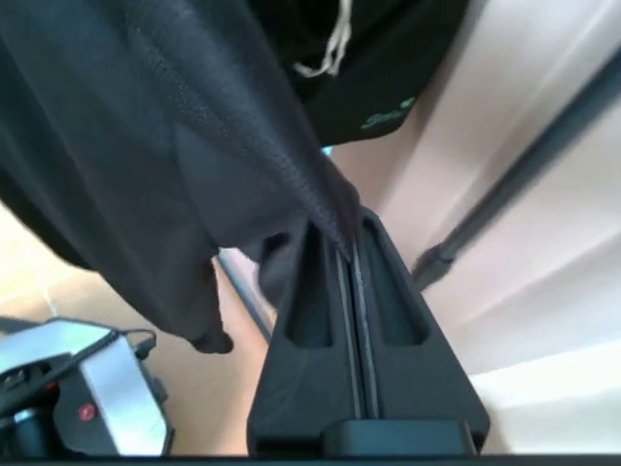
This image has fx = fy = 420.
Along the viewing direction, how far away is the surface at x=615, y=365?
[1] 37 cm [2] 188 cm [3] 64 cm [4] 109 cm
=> [3] 64 cm
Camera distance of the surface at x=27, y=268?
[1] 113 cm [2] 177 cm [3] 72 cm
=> [1] 113 cm
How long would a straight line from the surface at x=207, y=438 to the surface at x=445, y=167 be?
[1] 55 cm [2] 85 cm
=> [2] 85 cm
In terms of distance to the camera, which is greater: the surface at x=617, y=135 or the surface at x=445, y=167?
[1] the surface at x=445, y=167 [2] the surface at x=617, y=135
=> [1] the surface at x=445, y=167
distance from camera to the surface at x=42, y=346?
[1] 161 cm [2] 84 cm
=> [2] 84 cm
